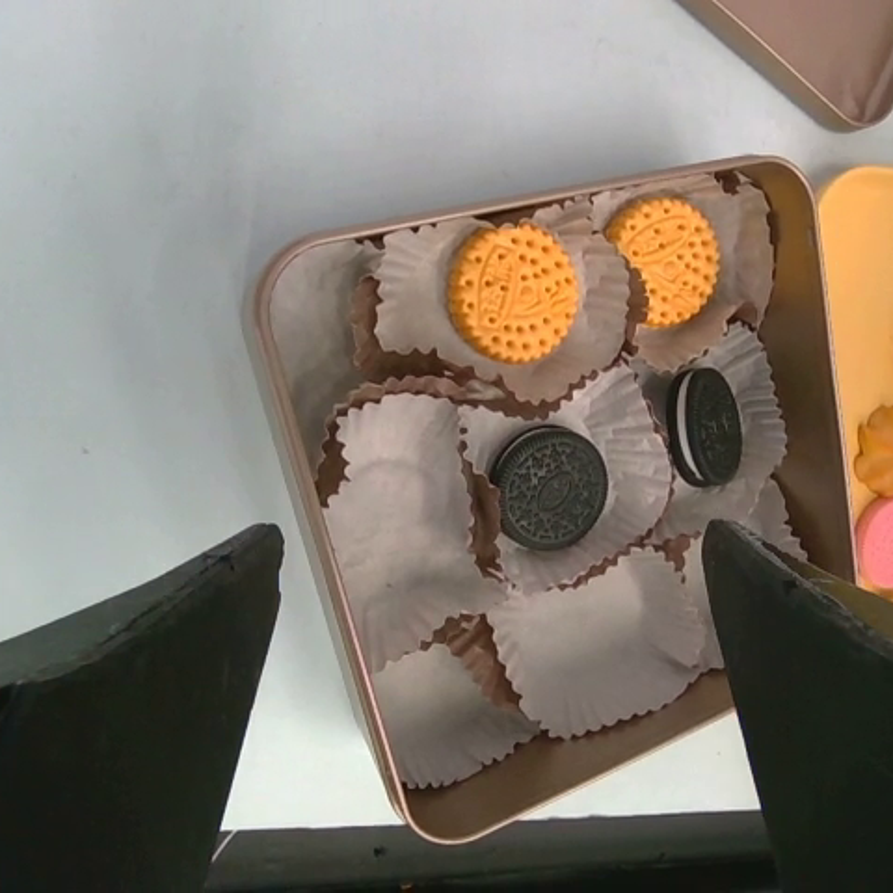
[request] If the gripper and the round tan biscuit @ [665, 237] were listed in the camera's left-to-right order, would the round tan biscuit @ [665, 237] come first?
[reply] no
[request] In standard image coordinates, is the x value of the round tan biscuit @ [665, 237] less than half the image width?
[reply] no
